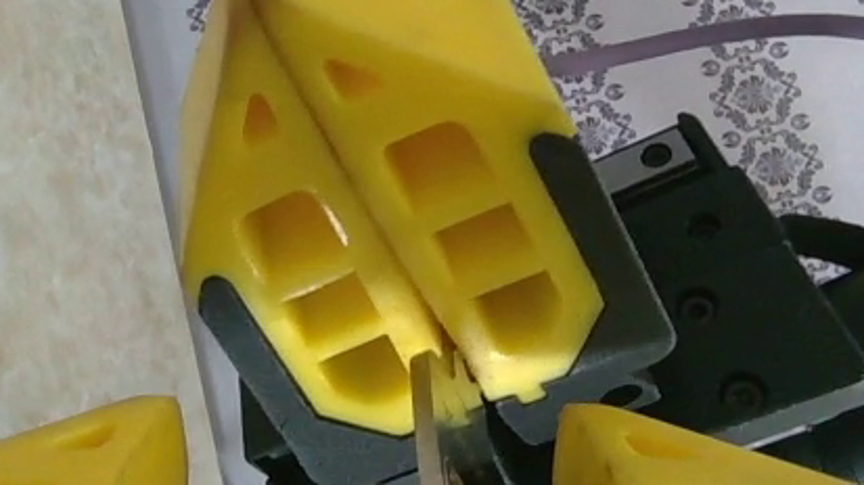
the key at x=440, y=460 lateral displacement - right 8 millimetres
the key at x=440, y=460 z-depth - 101 millimetres
